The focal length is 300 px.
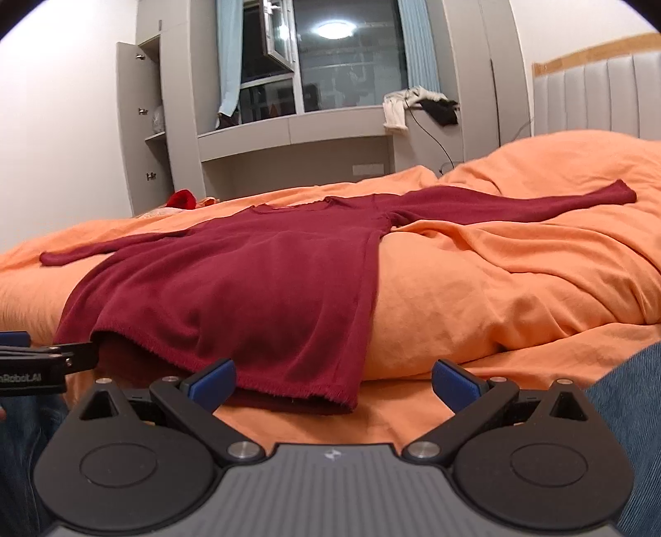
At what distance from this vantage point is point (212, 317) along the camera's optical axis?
24.8cm

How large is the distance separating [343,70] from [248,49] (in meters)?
0.915

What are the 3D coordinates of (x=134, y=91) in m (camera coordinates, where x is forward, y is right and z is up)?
(1.657, -1.598, 1.548)

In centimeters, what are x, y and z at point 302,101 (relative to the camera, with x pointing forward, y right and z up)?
(233.6, -28.8, 162.3)

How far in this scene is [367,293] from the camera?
0.785 feet

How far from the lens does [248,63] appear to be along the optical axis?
217.2 centimetres

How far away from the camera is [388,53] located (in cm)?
222.2

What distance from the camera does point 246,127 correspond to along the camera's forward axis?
6.018ft

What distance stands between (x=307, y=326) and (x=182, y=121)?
90.04 inches

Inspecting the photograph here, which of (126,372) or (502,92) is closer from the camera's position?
(126,372)

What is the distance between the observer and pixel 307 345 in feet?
0.761

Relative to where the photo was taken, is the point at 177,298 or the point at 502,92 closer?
the point at 177,298

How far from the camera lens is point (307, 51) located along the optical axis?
2.228 metres

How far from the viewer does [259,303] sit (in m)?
0.252

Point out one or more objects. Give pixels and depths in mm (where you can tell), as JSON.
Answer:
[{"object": "orange bed", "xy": [517, 289], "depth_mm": 231}, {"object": "dark red long-sleeved sweater", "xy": [248, 281], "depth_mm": 266}, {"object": "padded headboard", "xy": [599, 99]}]

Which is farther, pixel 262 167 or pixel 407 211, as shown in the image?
pixel 262 167

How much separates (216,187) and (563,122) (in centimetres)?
233.2

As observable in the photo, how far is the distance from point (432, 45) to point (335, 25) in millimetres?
992
